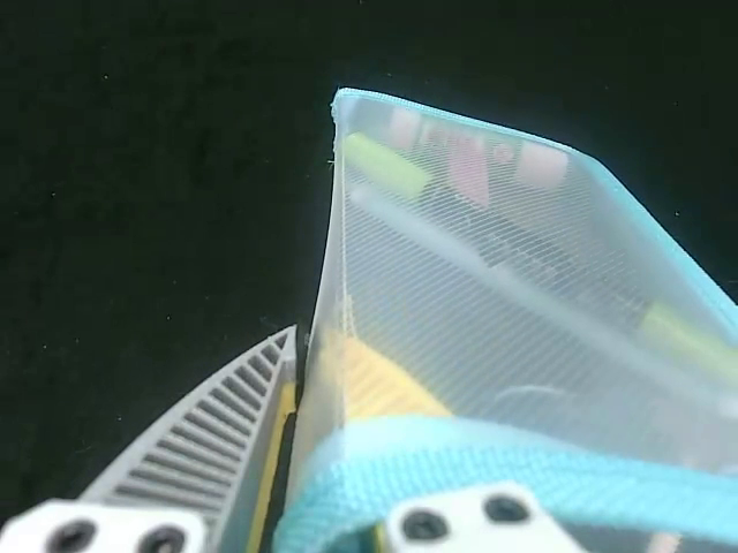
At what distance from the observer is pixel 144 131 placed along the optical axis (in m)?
0.235

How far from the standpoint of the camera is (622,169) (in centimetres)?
26.9

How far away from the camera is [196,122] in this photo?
0.781 feet

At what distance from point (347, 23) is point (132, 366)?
18.5 cm

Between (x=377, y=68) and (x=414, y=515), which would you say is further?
(x=377, y=68)

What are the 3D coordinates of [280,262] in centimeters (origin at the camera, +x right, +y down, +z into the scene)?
(-3.4, -0.3, 23.7)

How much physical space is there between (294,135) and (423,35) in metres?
0.080

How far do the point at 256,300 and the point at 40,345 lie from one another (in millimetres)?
92

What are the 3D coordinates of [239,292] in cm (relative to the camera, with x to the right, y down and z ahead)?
(-5.2, 1.0, 23.4)

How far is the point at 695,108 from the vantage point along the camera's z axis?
271 millimetres

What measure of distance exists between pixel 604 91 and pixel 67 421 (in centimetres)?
29.6

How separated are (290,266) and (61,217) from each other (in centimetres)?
10.1

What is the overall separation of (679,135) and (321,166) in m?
0.186

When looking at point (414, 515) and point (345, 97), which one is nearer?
point (414, 515)

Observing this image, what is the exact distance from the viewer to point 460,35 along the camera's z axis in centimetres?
25.6

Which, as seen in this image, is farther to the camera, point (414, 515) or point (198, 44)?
point (198, 44)

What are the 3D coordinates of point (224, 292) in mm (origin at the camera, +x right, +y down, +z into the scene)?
(-59, 10, 234)

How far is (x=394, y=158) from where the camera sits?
0.244 metres

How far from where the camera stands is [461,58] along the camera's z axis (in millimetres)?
256

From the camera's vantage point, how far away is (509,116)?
0.260 metres

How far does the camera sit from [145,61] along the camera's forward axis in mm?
238
